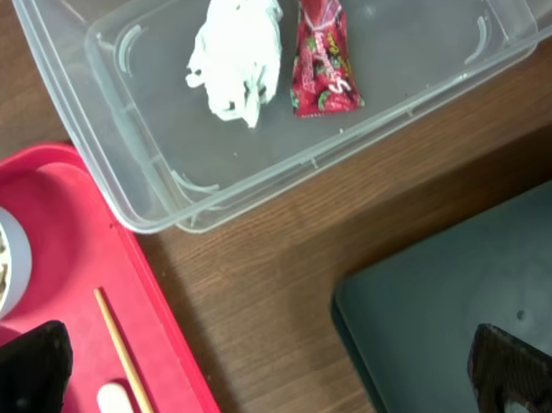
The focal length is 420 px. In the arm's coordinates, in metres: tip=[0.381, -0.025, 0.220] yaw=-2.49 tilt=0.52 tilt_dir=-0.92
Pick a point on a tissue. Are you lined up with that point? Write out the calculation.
Tissue: at (236, 48)
Going straight down, the gripper lands at: (270, 261)
Gap right in the image: about -0.026 m
Gap up in the image: about 0.156 m
Image right, in the arm's axes = (cos(yaw), sin(yaw)) = (cos(-2.49), sin(-2.49)) = (-0.795, -0.606)
Image up, in the arm's axes = (-sin(yaw), cos(yaw)) = (0.606, -0.795)
Move = gap right * image right + gap up * image up = -0.026 * (-0.795, -0.606) + 0.156 * (0.606, -0.795) = (0.115, -0.108) m
Goal = tip + move = (0.381, -0.025) + (0.115, -0.108) = (0.496, -0.133) m
Distance to move = sqrt(0.115^2 + (-0.108)^2) = 0.158 m
Lined up (within 0.02 m)? 0.158 >= 0.02, so no
